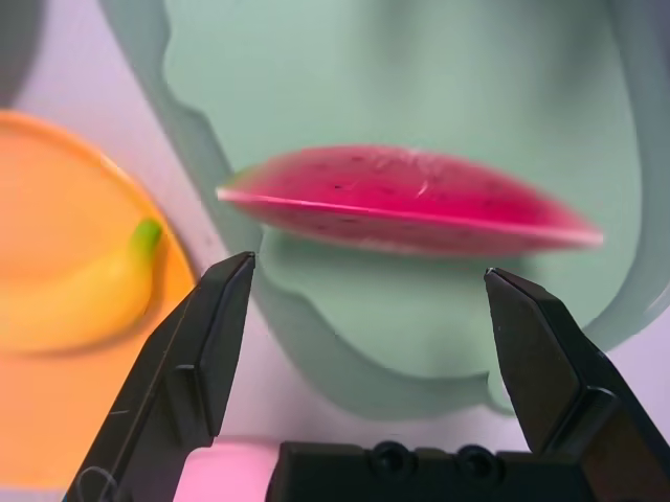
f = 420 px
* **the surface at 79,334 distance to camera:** 19.2cm
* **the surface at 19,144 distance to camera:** 19.5cm
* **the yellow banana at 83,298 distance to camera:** 18.7cm
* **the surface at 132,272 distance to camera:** 18.8cm
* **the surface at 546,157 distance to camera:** 18.8cm
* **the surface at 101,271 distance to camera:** 18.9cm
